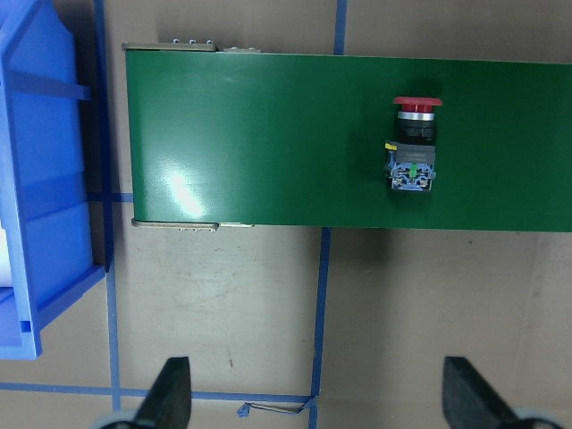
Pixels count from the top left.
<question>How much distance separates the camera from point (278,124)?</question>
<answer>About 14.4 inches from the camera.</answer>
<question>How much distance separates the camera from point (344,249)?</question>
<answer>About 18.2 inches from the camera.</answer>
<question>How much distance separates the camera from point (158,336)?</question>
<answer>About 19.0 inches from the camera.</answer>
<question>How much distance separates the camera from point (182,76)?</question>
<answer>About 14.0 inches from the camera.</answer>
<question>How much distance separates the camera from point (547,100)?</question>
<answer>About 14.1 inches from the camera.</answer>
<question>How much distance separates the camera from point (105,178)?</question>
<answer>About 17.5 inches from the camera.</answer>
